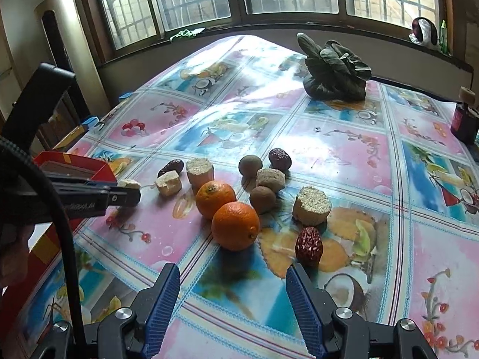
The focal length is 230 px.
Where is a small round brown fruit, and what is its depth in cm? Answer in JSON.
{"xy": [263, 199], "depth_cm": 18.2}
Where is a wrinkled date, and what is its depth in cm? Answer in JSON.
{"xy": [308, 244], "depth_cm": 14.8}
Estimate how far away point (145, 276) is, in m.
0.168
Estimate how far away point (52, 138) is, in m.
1.299
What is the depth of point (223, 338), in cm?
12.9
